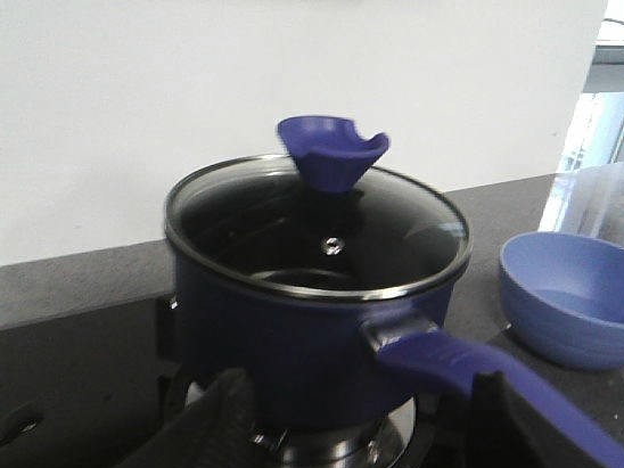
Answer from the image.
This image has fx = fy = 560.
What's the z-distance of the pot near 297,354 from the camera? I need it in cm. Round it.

26 cm

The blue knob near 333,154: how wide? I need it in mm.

47 mm

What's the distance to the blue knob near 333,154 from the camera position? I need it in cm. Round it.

27 cm

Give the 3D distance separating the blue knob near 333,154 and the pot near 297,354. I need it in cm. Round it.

10 cm

